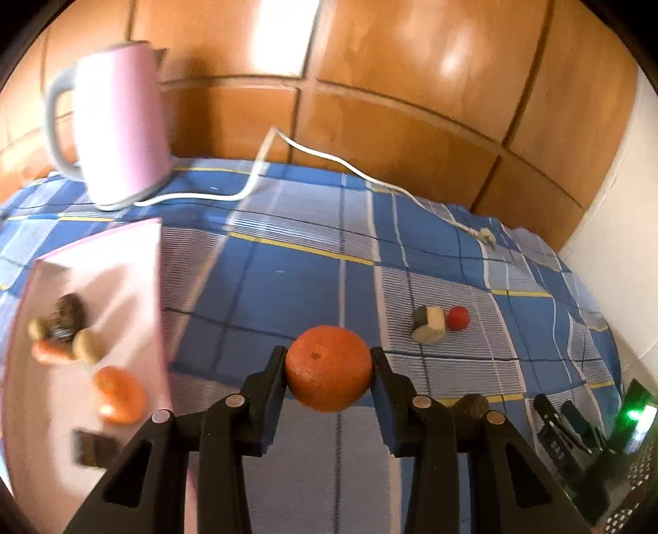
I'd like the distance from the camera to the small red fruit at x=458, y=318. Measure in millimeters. 225 millimeters
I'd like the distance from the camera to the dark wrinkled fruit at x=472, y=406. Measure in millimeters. 156 millimeters
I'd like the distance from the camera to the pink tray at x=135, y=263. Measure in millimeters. 199 millimeters
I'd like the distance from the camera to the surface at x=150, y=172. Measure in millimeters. 258 millimeters
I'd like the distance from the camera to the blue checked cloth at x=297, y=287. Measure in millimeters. 230 millimeters
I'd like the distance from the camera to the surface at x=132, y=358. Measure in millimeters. 142 millimeters
